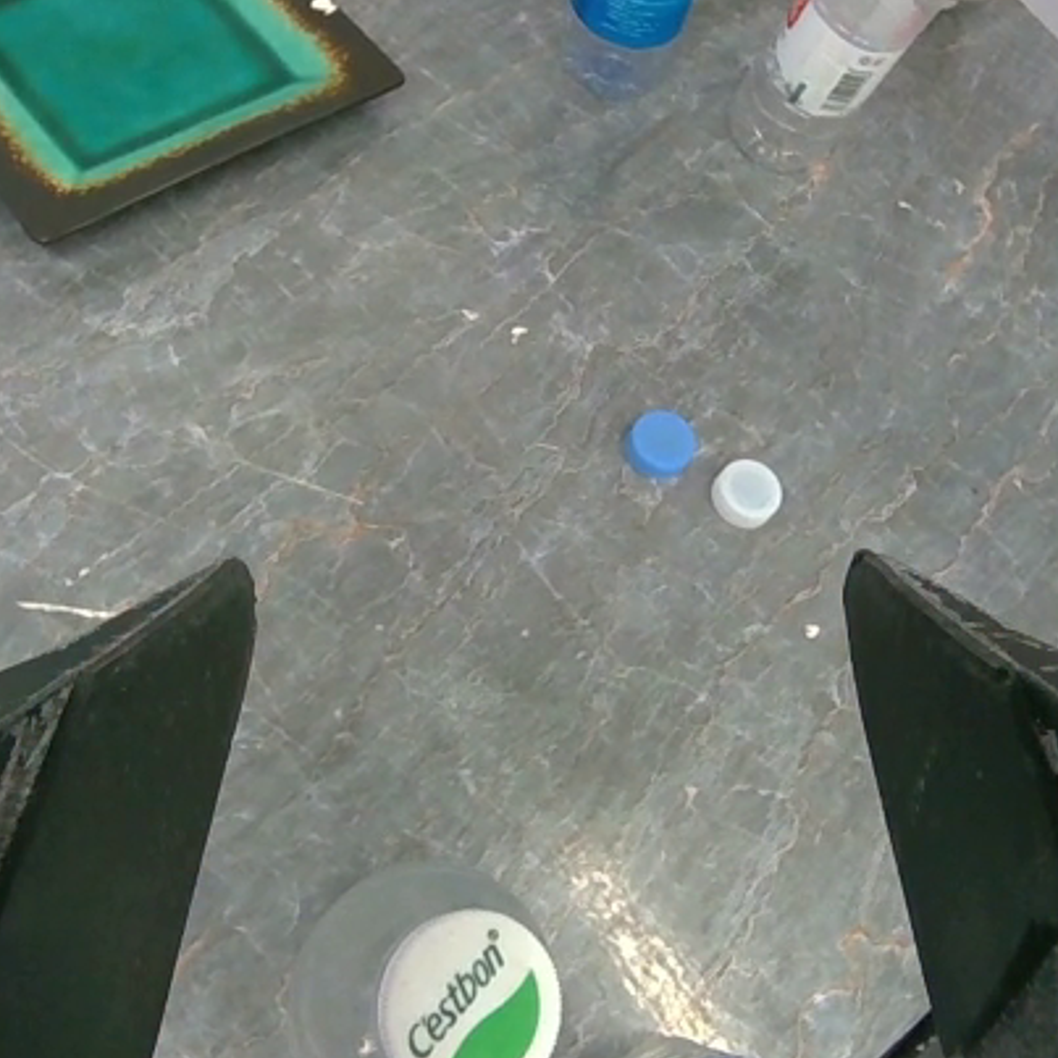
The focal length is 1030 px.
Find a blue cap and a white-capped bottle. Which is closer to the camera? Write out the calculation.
Blue cap: pixel (660, 444), depth ≈ 49.5 cm
White-capped bottle: pixel (426, 977), depth ≈ 17.8 cm
Compare the depths: 17.8 < 49.5
Closer: white-capped bottle
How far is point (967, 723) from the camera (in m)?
0.107
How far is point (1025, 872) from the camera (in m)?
0.094
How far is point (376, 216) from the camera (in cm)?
53.0
